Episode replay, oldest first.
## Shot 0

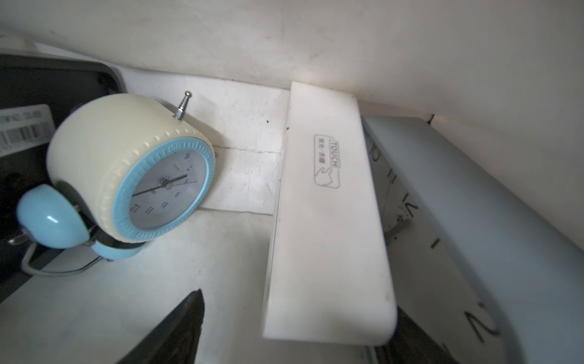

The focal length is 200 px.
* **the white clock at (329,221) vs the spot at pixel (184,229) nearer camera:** the white clock at (329,221)
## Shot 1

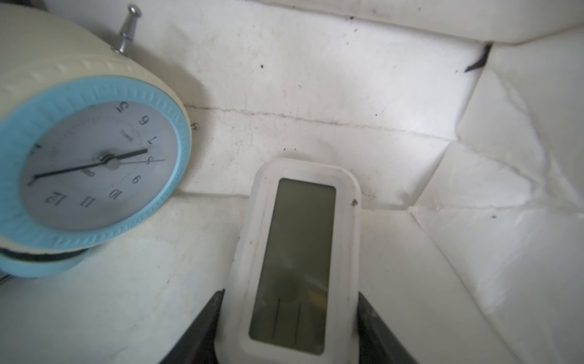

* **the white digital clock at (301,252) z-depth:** 8.7 centimeters
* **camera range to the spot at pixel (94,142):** 8.1 centimeters
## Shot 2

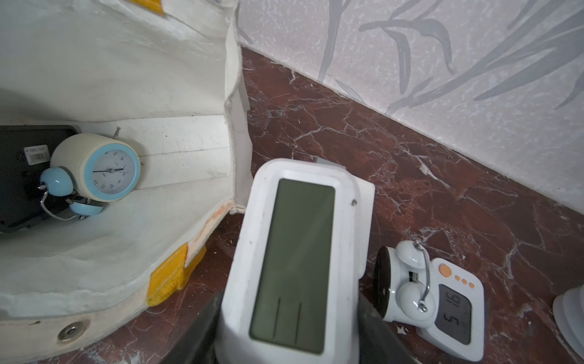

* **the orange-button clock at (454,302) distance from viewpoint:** 26.1 centimeters
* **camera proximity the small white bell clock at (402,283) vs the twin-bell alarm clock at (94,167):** the small white bell clock
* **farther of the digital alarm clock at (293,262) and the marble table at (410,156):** the marble table
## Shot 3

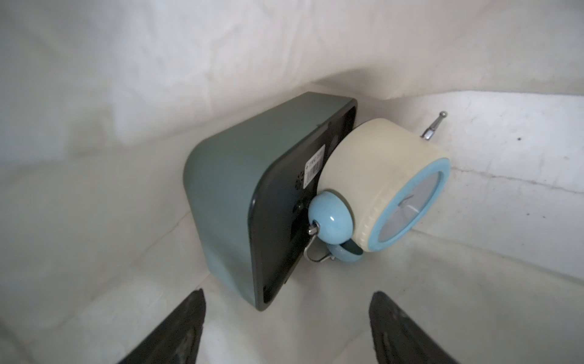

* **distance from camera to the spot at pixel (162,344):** 6.5 centimeters
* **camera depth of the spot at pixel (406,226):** 16.1 centimeters
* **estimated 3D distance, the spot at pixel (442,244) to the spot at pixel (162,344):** 18.0 centimeters
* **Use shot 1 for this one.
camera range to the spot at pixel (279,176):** 10.0 centimeters
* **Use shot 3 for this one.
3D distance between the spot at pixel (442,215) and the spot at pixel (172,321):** 18.9 centimeters
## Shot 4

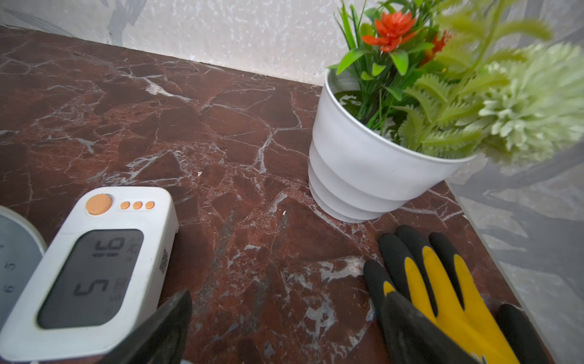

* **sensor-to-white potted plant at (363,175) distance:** 15.5 centimeters
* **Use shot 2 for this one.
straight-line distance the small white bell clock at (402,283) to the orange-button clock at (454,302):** 10.4 centimeters
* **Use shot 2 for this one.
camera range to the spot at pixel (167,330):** 24.5 centimeters
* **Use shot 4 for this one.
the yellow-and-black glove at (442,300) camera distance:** 16.9 centimeters
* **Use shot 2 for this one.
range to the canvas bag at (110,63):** 23.3 centimeters
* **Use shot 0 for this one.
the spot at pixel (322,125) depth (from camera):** 10.9 centimeters
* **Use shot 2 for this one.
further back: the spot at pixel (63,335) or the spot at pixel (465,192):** the spot at pixel (465,192)
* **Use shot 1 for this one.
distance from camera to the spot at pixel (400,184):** 14.6 centimeters
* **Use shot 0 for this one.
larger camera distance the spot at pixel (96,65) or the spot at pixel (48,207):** the spot at pixel (96,65)
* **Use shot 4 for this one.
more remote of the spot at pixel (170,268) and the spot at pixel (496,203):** the spot at pixel (496,203)
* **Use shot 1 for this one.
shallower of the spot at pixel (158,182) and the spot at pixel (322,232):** the spot at pixel (322,232)
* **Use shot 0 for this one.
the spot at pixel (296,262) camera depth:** 7.3 centimeters
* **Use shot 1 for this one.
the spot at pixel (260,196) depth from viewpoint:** 9.6 centimeters
